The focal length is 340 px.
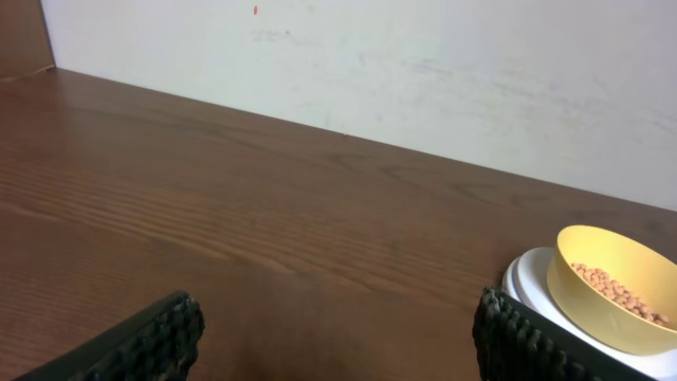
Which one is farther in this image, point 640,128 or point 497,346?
point 640,128

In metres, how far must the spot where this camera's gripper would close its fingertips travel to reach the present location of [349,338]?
0.196

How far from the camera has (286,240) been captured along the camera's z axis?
35.0 cm

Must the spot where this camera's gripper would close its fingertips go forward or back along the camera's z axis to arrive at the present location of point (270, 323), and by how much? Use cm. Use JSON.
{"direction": "forward", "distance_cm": 17.3}

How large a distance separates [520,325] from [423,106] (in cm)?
53.6

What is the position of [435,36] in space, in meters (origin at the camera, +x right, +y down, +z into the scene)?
(0.142, -0.236, 0.521)

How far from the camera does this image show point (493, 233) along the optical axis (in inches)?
17.41

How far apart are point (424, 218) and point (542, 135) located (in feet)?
1.014

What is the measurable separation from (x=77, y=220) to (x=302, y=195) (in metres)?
0.224

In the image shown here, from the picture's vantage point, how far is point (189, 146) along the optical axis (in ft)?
1.518

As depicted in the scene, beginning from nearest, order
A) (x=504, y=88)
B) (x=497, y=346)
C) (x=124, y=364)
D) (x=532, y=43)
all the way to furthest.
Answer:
(x=124, y=364)
(x=497, y=346)
(x=532, y=43)
(x=504, y=88)

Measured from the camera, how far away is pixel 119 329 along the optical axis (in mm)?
70

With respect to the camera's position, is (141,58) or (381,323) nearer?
(381,323)

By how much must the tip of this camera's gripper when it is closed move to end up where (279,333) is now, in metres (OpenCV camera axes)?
(-0.047, 0.075, 0.167)

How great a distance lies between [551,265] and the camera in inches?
12.44

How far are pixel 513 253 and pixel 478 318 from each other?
0.361 metres

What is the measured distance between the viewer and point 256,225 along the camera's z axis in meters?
0.359

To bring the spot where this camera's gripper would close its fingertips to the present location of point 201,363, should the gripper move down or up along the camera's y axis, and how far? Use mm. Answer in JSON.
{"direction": "down", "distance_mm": 83}

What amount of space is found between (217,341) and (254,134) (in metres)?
0.350

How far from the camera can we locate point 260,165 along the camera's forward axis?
0.463 m

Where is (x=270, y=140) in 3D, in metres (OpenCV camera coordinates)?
(-0.110, -0.079, 0.528)

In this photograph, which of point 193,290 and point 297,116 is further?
point 297,116

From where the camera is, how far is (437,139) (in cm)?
60.5

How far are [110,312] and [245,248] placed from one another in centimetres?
11.7

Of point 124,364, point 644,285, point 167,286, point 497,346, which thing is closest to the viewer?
point 124,364

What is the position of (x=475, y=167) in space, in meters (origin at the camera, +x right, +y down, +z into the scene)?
(0.237, -0.042, 0.608)

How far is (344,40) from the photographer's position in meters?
0.534
